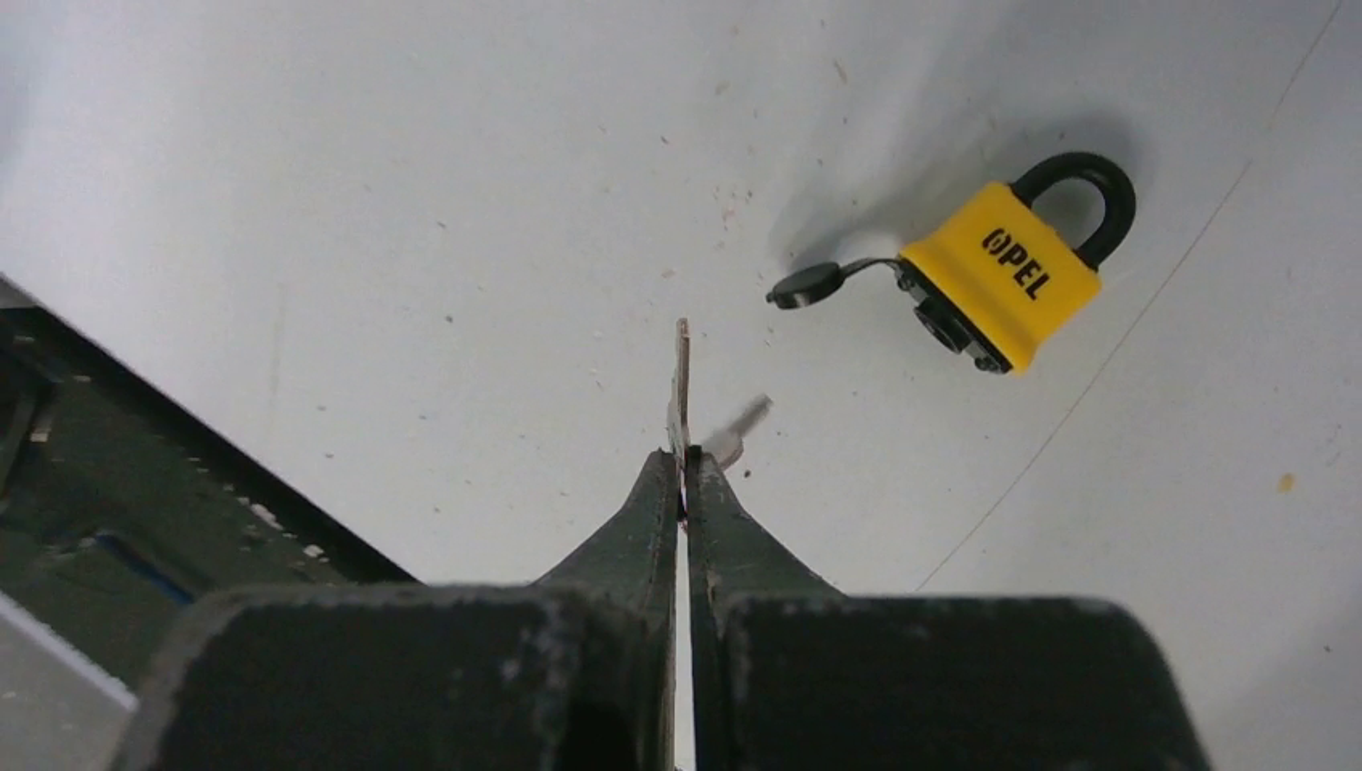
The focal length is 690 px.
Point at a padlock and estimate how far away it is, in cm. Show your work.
Position in the image: (994, 277)
Edge pixels: (942, 225), (1008, 371)
Span in pixels = sqrt((1008 - 942)^2 + (371 - 225)^2) = 160 px
Physical span ≈ 4.6 cm
Depth = focal length * physical span / span in pixels = 690 * 4.6 / 160 = 19.8 cm
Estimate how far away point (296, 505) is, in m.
0.283
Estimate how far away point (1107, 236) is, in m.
0.197
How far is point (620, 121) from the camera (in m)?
0.232
